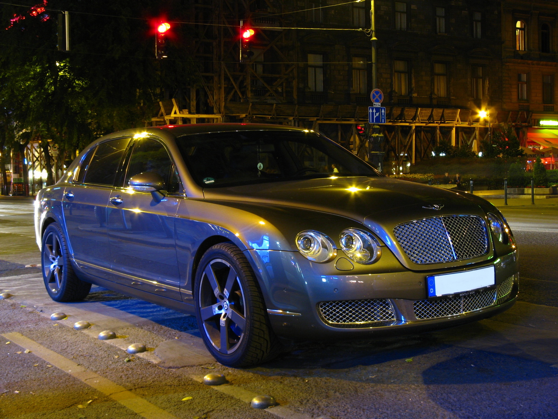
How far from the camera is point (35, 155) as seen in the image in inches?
2093

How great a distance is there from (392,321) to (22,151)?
1832 inches

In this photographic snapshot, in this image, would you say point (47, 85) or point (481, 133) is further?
point (481, 133)

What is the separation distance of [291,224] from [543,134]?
46.3 m

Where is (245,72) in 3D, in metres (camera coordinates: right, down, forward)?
(-1.74, -7.09, 33.91)

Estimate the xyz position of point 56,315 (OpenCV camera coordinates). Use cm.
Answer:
(-195, 92, 573)

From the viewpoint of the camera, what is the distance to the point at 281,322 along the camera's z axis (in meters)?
3.82

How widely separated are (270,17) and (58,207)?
30.7m

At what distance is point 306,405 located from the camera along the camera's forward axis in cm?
339

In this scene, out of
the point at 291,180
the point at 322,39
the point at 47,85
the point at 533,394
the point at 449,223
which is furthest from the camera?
the point at 322,39

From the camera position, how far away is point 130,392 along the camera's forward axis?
3723mm

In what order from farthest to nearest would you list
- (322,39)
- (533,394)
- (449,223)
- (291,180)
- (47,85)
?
(322,39) > (47,85) > (291,180) > (449,223) > (533,394)

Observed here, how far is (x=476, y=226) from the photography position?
421cm

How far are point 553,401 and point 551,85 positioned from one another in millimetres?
48739

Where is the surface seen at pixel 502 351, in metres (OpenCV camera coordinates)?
(1.46, 0.93, 4.27)

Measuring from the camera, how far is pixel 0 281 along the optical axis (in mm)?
7797

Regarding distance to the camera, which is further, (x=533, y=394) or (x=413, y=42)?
(x=413, y=42)

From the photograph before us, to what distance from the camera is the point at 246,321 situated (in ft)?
12.9

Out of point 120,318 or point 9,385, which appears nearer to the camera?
point 9,385

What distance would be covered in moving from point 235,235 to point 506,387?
70.3 inches

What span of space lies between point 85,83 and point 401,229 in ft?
67.6

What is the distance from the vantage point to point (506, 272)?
4262 mm

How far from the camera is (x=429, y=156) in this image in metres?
41.1
